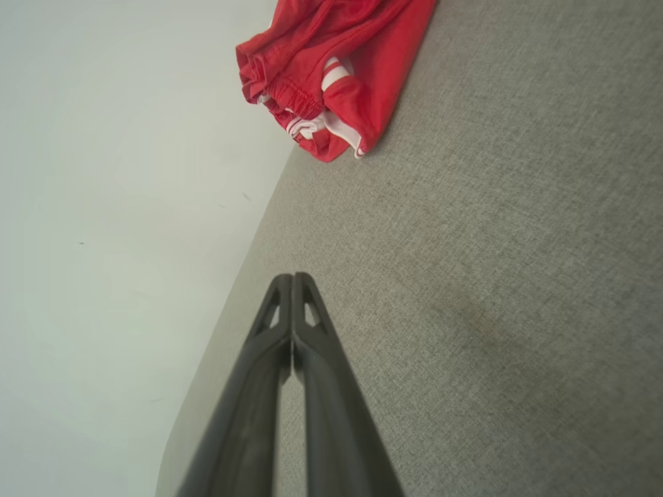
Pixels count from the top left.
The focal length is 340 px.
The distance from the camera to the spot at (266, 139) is 52.0 cm.
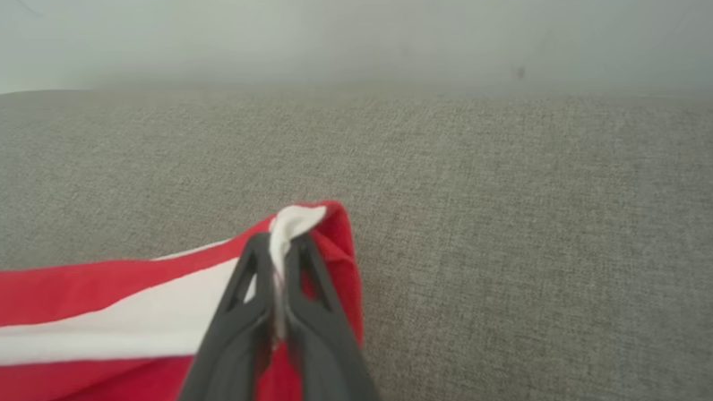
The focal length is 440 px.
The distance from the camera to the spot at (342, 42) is 34.5 cm.
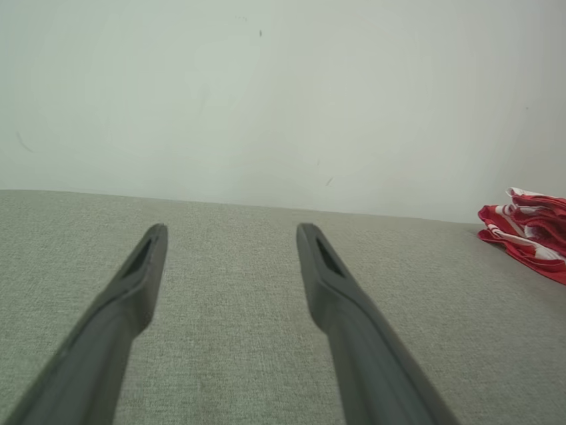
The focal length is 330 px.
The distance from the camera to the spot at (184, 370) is 19.5 cm.
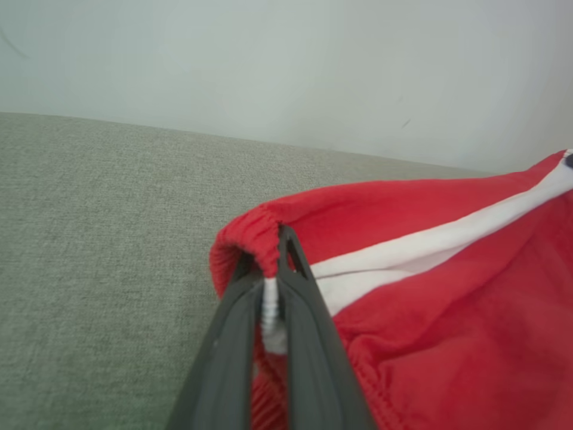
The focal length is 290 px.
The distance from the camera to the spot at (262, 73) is 36.2 cm.
